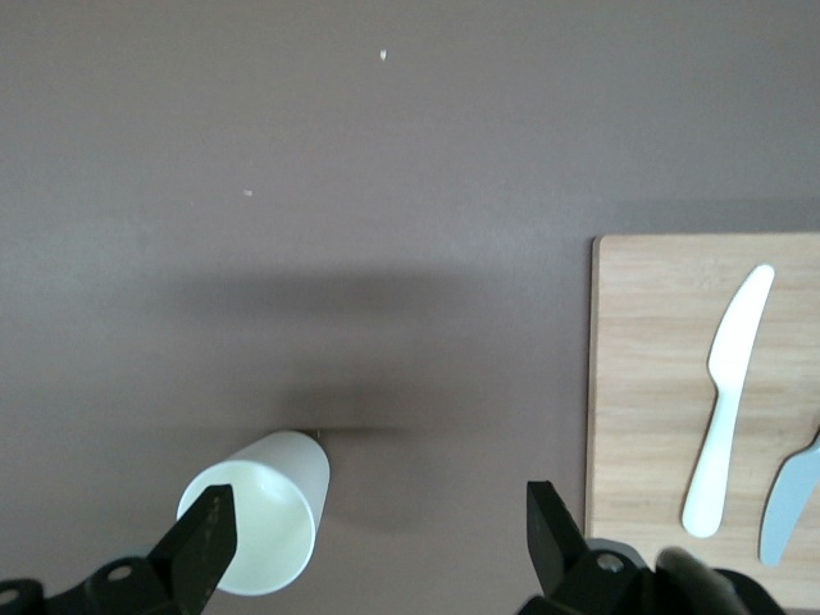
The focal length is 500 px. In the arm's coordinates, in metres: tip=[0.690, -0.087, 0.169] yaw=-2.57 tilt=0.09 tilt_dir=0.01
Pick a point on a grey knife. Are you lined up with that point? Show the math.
Grey knife: at (787, 499)
Where the gripper would land: (414, 381)
Gap right in the image ~ 0.234 m
Gap up in the image ~ -0.070 m
Image right, in the arm's axes = (cos(yaw), sin(yaw)) = (cos(-2.57), sin(-2.57)) = (-0.841, -0.541)
Image up, in the arm's axes = (-sin(yaw), cos(yaw)) = (0.541, -0.841)
Move = gap right * image right + gap up * image up = 0.234 * (-0.841, -0.541) + (-0.070) * (0.541, -0.841) = (-0.235, -0.068) m
Goal = tip + move = (0.690, -0.087) + (-0.235, -0.068) = (0.455, -0.155) m
Distance to move = sqrt((-0.235)**2 + (-0.068)**2) = 0.245 m
Lined up (within 0.02 m)? 0.245 >= 0.02, so no
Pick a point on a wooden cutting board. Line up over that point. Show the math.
Wooden cutting board: at (654, 385)
Where the gripper would land: (414, 381)
Gap right in the image ~ 0.152 m
Gap up in the image ~ 0.001 m
Image right, in the arm's axes = (cos(yaw), sin(yaw)) = (cos(-2.57), sin(-2.57)) = (-0.841, -0.541)
Image up, in the arm's axes = (-sin(yaw), cos(yaw)) = (0.541, -0.841)
Move = gap right * image right + gap up * image up = 0.152 * (-0.841, -0.541) + 0.001 * (0.541, -0.841) = (-0.127, -0.083) m
Goal = tip + move = (0.690, -0.087) + (-0.127, -0.083) = (0.563, -0.170) m
Distance to move = sqrt((-0.127)**2 + (-0.083)**2) = 0.152 m
Lined up to begin with (within 0.02 m)? 0.152 >= 0.02, so no
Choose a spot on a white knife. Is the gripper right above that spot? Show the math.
White knife: at (727, 405)
Where the gripper would land: (414, 381)
Gap right in the image ~ 0.195 m
Gap up in the image ~ -0.010 m
Image right, in the arm's axes = (cos(yaw), sin(yaw)) = (cos(-2.57), sin(-2.57)) = (-0.841, -0.541)
Image up, in the arm's axes = (-sin(yaw), cos(yaw)) = (0.541, -0.841)
Move = gap right * image right + gap up * image up = 0.195 * (-0.841, -0.541) + (-0.010) * (0.541, -0.841) = (-0.169, -0.097) m
Goal = tip + move = (0.690, -0.087) + (-0.169, -0.097) = (0.521, -0.184) m
Distance to move = sqrt((-0.169)**2 + (-0.097)**2) = 0.195 m
Lined up (within 0.02 m)? 0.195 >= 0.02, so no
